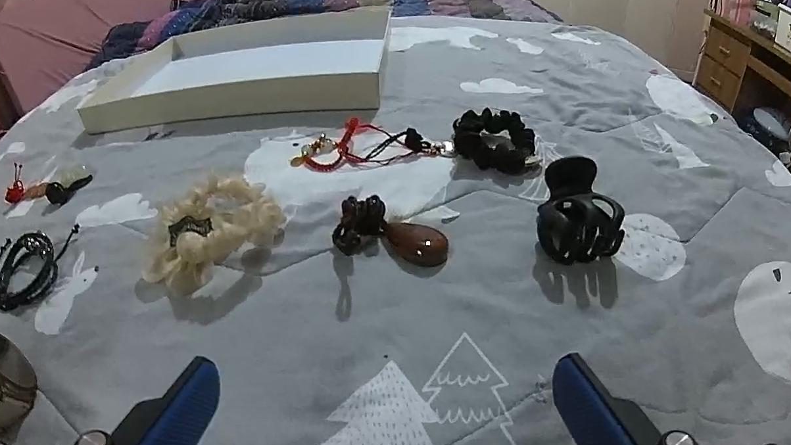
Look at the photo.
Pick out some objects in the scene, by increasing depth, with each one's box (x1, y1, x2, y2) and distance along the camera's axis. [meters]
- black hair scrunchie: [537, 157, 625, 265], 0.185 m
- brown pendant necklace: [332, 195, 449, 268], 0.206 m
- beige hair scrunchie: [143, 175, 285, 296], 0.206 m
- black cord bracelet: [453, 108, 539, 176], 0.253 m
- red string bracelet: [291, 117, 453, 172], 0.277 m
- white shallow box: [78, 7, 391, 133], 0.432 m

